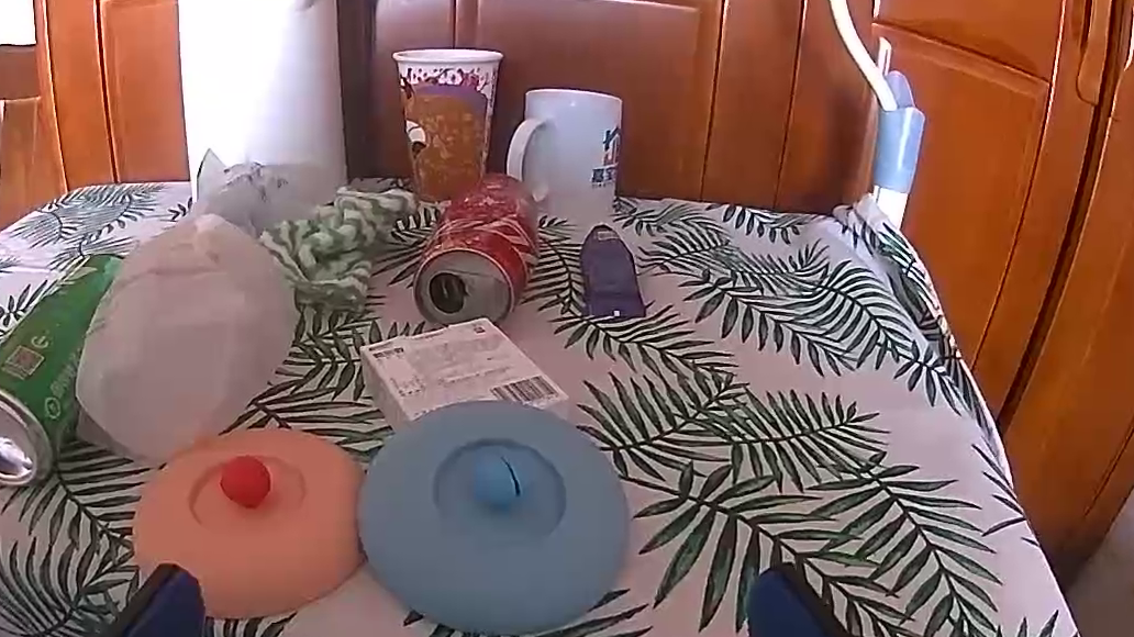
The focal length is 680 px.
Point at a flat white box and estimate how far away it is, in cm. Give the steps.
Pixel: (462, 369)
Edges: (367, 376), (537, 367)
Size in the image = sqrt((537 - 367)**2 + (376 - 367)**2) = 170 px
Physical size ~ 7.7 cm
Depth = focal length * physical size / size in the image = 680 * 7.7 / 170 = 30.8 cm
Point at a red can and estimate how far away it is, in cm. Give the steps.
Pixel: (478, 247)
Edges: (433, 236), (528, 273)
Size in the image = sqrt((528 - 433)**2 + (273 - 236)**2) = 102 px
Physical size ~ 5.5 cm
Depth = focal length * physical size / size in the image = 680 * 5.5 / 102 = 36.7 cm
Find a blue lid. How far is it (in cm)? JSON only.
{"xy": [493, 515], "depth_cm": 22.8}
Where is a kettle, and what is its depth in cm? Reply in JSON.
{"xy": [260, 65], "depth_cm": 47.2}
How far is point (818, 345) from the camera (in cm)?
37.3
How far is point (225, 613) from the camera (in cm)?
21.1
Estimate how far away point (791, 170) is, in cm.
57.4
